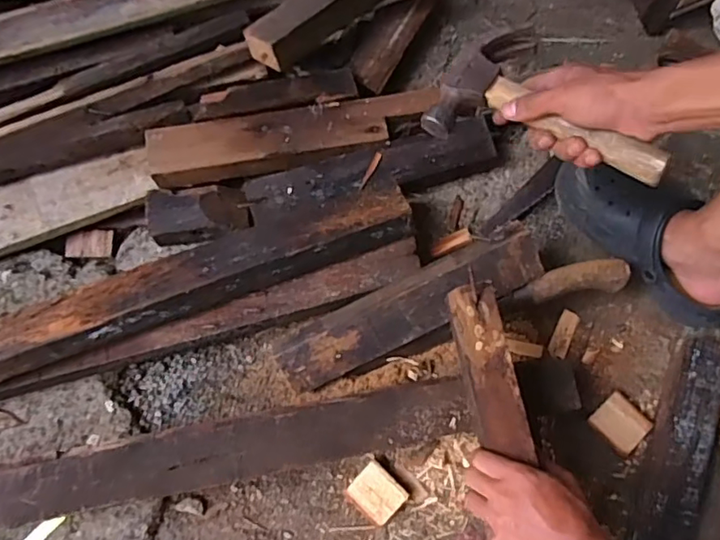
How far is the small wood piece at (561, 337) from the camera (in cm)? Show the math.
Opposite edges: (573, 311), (554, 358)
Real size: about 6.4 cm
Apparent size = sqrt((573 - 554)^2 + (358 - 311)^2) = 51 px
Focal length: about 580 px
Distance from the camera = focal length * real size / apparent size = 580 * 6.4 / 51 = 72.8 cm
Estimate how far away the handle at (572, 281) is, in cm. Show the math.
Opposite edges: (514, 294), (630, 277)
Real size: about 13.7 cm
Apparent size = sqrt((630 - 514)^2 + (294 - 277)^2) = 117 px
Distance from the camera = focal length * real size / apparent size = 580 * 13.7 / 117 = 67.9 cm
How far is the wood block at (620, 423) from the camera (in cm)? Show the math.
Opposite edges: (600, 404), (641, 444)
Real size: about 6.9 cm
Apparent size = sqrt((641 - 600)^2 + (444 - 404)^2) = 57 px
Distance from the camera = focal length * real size / apparent size = 580 * 6.9 / 57 = 70.2 cm
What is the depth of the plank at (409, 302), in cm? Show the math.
Opposite edges: (286, 377), (539, 249)
Real size: about 32.8 cm
Apparent size = sqrt((539 - 286)^2 + (377 - 249)^2) = 284 px
Distance from the camera = focal length * real size / apparent size = 580 * 32.8 / 284 = 67.0 cm
